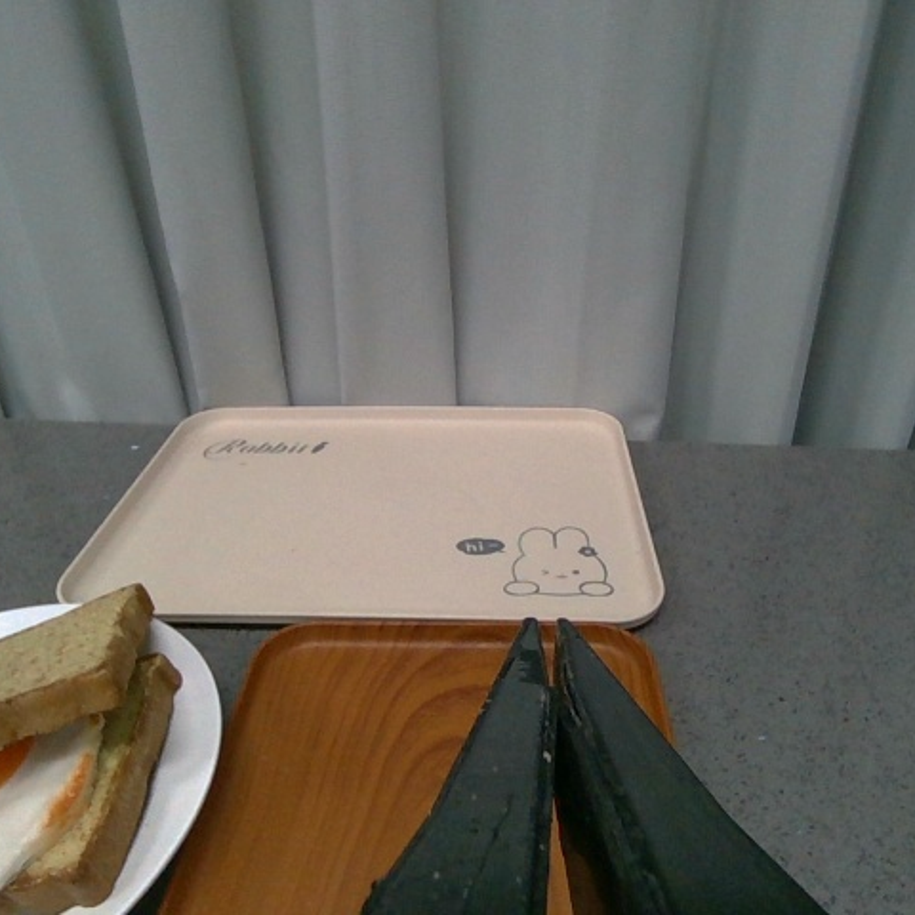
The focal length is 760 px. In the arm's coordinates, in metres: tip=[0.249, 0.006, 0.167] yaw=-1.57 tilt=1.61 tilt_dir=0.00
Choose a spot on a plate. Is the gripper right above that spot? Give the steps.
Plate: pixel (185, 767)
Where the gripper would land: below the image
Error right in the image ≈ -0.140 m
Error up in the image ≈ 0.157 m
Image right, in the arm's axes = (cos(yaw), sin(yaw)) = (cos(-1.57), sin(-1.57)) = (0.001, -1.000)
Image up, in the arm's axes = (-sin(yaw), cos(yaw)) = (1.000, 0.001)
Move = error right · image right + error up · image up = -0.140 · (0.001, -1.000) + 0.157 · (1.000, 0.001) = (0.157, 0.140) m
New position = tip + move = (0.249, 0.006) + (0.157, 0.140) = (0.406, 0.146) m
Distance to move = √(0.157² + 0.140²) = 0.210 m
Lined up (within 0.02 m)? 0.210 ≥ 0.02, so no
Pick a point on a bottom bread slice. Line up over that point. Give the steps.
Bottom bread slice: pixel (75, 872)
Where the gripper would land: below the image
Error right in the image ≈ -0.158 m
Error up in the image ≈ 0.097 m
Image right, in the arm's axes = (cos(yaw), sin(yaw)) = (cos(-1.57), sin(-1.57)) = (0.001, -1.000)
Image up, in the arm's axes = (-sin(yaw), cos(yaw)) = (1.000, 0.001)
Move = error right · image right + error up · image up = -0.158 · (0.001, -1.000) + 0.097 · (1.000, 0.001) = (0.097, 0.158) m
New position = tip + move = (0.249, 0.006) + (0.097, 0.158) = (0.346, 0.164) m
Distance to move = √(0.097² + 0.158²) = 0.185 m
Lined up to begin with (within 0.02 m)? 0.185 ≥ 0.02, so no
